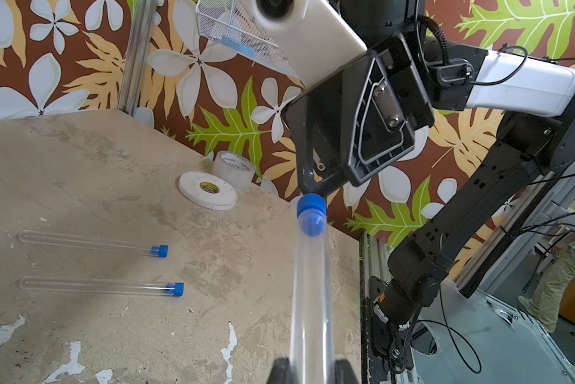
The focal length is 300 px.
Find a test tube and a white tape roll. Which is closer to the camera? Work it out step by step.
Test tube: at (41, 238), depth ≈ 36.7 cm
White tape roll: at (233, 168), depth ≈ 68.5 cm
Compare the depths: 36.7 < 68.5
Closer: test tube
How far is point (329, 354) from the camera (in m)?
0.09
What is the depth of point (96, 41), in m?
0.66
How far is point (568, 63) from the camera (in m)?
0.63
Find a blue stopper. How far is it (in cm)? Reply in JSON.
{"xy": [174, 288], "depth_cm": 38.5}
